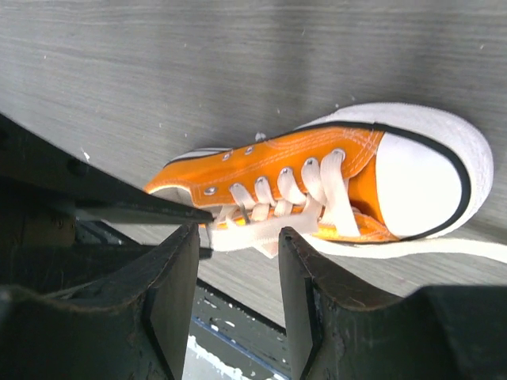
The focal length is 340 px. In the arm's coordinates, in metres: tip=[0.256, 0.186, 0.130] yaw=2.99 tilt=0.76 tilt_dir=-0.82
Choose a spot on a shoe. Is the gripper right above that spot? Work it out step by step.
Shoe: at (376, 176)
Spot straight below the gripper: (304, 183)
Offset right in the picture: about 0.036 m
Offset up in the picture: about 0.012 m
Picture right, in the arm's axes = (cos(yaw), sin(yaw)) = (cos(2.99), sin(2.99)) = (-0.989, 0.151)
Picture up, in the arm's axes = (-sin(yaw), cos(yaw)) = (-0.151, -0.989)
Move = offset right * picture right + offset up * picture up = 0.036 * (-0.989, 0.151) + 0.012 * (-0.151, -0.989) = (-0.037, -0.006) m
Goal = tip + move = (0.256, 0.186) + (-0.037, -0.006) = (0.219, 0.180) m
Distance to move = sqrt((-0.037)^2 + (-0.006)^2) = 0.037 m
Lined up (within 0.02 m)? 0.037 >= 0.02, so no
